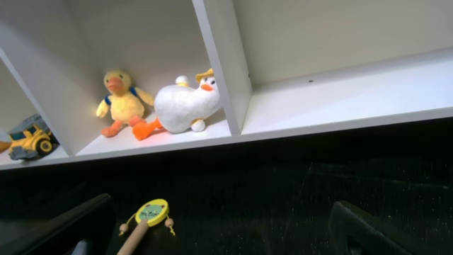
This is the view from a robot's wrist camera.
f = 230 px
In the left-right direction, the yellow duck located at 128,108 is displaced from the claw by 186 mm left.
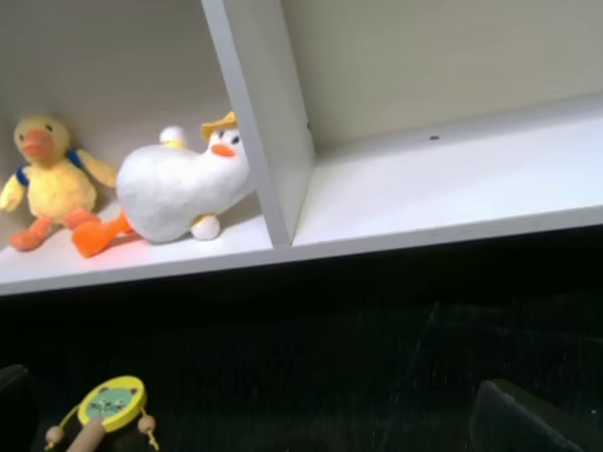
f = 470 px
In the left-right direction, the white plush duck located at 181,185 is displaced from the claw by 67 mm left.
